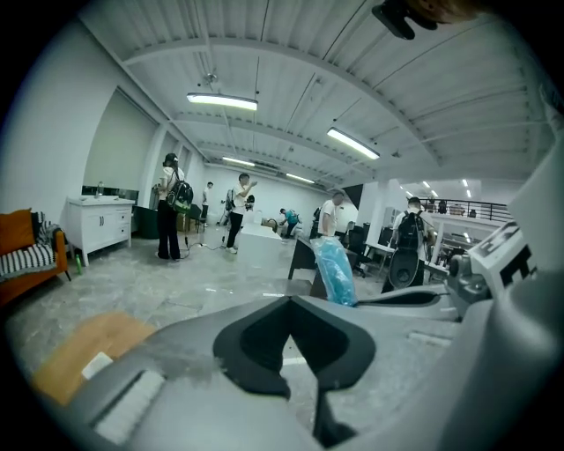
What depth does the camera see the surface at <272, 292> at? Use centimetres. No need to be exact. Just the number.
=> 159
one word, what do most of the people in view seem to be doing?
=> Standing
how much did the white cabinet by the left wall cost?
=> Can't tell from a photo.
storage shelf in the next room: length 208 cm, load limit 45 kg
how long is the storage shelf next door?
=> The storage shelf is 208 cm long.
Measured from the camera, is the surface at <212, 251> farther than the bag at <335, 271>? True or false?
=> true
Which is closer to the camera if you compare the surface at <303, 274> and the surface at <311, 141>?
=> surface at <303, 274>
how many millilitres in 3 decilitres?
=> 3 decilitres is 300 millilitres.
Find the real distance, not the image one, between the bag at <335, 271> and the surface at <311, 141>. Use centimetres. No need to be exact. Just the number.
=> 334
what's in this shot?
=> A fisheye view from a gripper of a bright white room with a ribbed ceiling, where several people, some wearing backpacks, are standing around.
